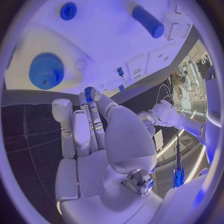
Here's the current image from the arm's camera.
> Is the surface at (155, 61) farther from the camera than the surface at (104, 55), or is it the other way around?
The surface at (155, 61)
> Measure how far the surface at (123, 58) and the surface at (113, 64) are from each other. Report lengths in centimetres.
Approximately 2.7 cm
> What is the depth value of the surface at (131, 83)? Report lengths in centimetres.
Approximately 28.1 cm
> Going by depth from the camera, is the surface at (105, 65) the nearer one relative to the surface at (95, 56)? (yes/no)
No
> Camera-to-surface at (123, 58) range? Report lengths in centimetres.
Approximately 12.1 cm
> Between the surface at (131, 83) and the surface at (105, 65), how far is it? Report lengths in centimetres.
Approximately 19.4 cm
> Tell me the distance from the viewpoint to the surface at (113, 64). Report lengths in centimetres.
Approximately 13.2 cm
